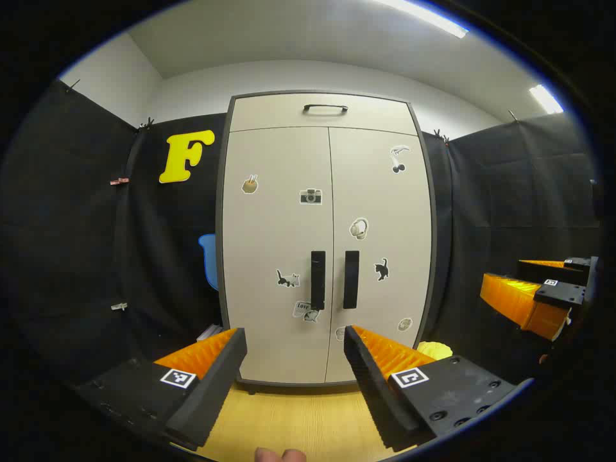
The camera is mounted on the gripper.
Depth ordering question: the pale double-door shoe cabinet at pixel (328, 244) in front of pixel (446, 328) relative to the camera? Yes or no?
Yes
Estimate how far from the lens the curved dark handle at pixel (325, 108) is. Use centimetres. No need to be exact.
I'd say 47 centimetres.
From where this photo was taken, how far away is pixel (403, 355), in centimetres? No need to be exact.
Roughly 9 centimetres.
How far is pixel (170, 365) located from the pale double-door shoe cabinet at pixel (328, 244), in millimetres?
Roughly 411 millimetres.
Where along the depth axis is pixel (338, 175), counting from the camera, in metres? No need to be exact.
About 0.47 metres.
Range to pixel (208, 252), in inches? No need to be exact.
34 inches, roughly.
